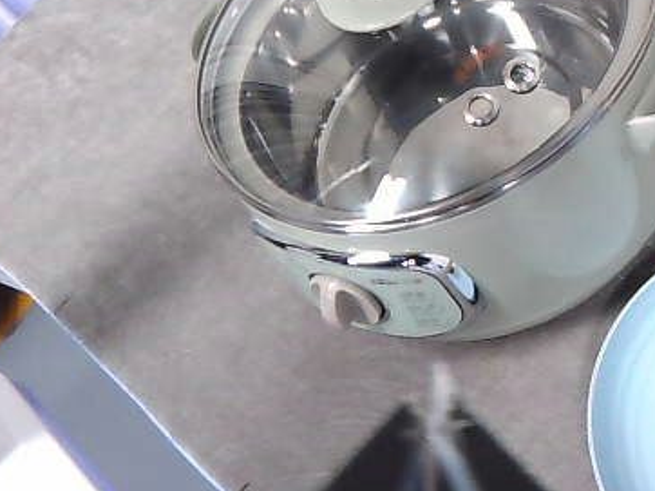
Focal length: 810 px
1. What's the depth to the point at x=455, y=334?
403 mm.
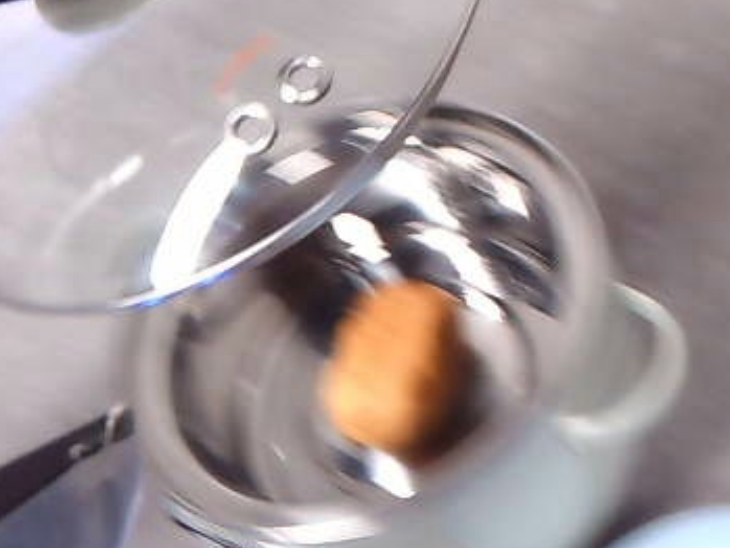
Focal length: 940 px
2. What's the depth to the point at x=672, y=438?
477 mm.
